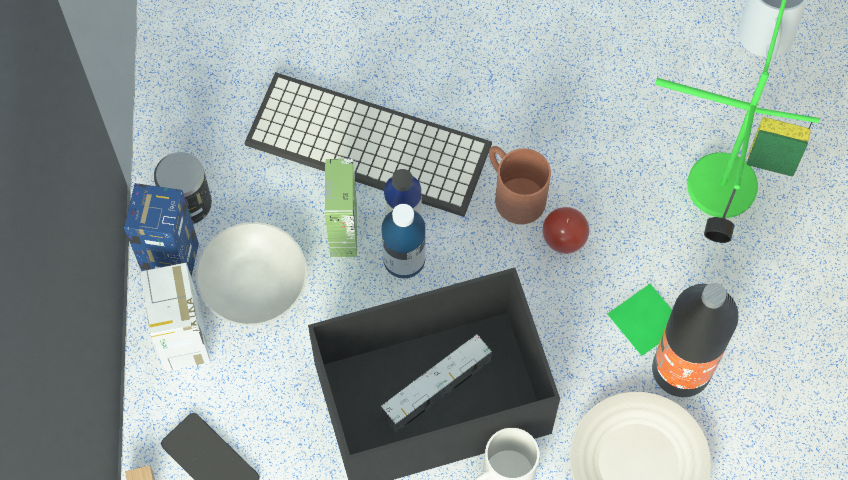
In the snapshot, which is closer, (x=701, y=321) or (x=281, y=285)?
(x=701, y=321)

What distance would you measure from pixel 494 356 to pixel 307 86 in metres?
0.523

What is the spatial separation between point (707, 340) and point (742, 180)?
16.51 inches

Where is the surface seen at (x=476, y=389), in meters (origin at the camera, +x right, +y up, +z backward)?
(0.076, -0.218, -2.558)

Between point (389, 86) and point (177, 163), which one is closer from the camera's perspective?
point (177, 163)

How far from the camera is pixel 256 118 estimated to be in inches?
106.81

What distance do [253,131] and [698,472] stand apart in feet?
2.777

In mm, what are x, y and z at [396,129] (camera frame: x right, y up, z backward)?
(-42, 170, -2703)

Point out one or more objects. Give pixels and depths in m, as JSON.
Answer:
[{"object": "cap", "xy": [719, 230], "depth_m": 2.426}, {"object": "box", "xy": [160, 228], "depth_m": 2.441}]

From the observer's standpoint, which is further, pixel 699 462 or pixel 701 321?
pixel 699 462

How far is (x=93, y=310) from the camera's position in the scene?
306.9 centimetres

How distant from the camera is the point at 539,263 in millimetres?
2637

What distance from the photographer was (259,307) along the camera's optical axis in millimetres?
2604

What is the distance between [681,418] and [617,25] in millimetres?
657

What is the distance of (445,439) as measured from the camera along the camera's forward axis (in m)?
2.395

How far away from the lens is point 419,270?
8.607 feet

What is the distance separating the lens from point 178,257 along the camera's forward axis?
2517 millimetres

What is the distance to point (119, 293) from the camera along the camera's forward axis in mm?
3360
